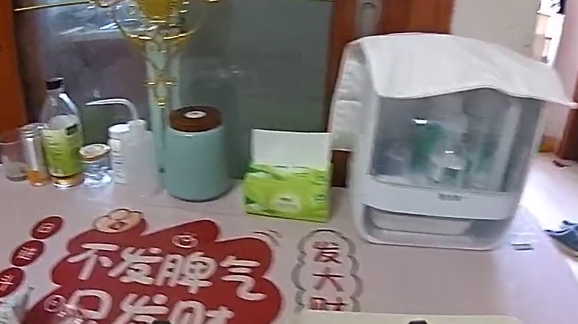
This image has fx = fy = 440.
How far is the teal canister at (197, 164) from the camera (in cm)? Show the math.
Real size ≈ 15.4 cm
Opposite edges: (197, 105), (197, 200)
Size in pixels = 200 - 105 = 95 px
Depth = focal length × real size / size in pixels = 440 × 15.4 / 95 = 71.3 cm
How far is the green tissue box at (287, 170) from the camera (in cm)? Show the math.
Real size ≈ 13.8 cm
Opposite edges: (285, 218), (289, 131)
Size in pixels = √((289 - 285)² + (218 - 131)²) = 87 px
Depth = focal length × real size / size in pixels = 440 × 13.8 / 87 = 69.8 cm
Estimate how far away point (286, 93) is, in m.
0.74
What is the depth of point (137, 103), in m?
0.75
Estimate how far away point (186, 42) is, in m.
0.69
